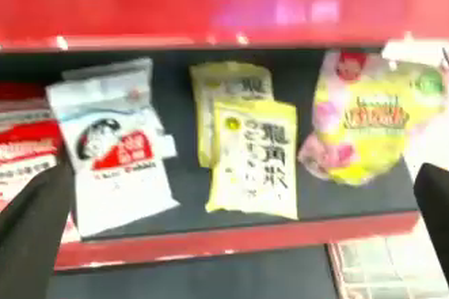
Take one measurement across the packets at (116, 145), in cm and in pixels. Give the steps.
Real size: about 13.6 cm
Edges: (70, 156), (165, 135)
Size in the image = sqrt((165 - 70)^2 + (156 - 135)^2) = 97 px
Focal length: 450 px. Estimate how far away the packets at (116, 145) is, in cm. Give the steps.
Distance from the camera = focal length * real size / size in the image = 450 * 13.6 / 97 = 63.1 cm
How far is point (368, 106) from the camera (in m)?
0.576
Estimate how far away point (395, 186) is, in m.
0.699
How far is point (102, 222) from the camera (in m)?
0.607
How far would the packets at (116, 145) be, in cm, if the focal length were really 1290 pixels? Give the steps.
Distance from the camera = focal length * real size / size in the image = 1290 * 13.6 / 97 = 180.9 cm
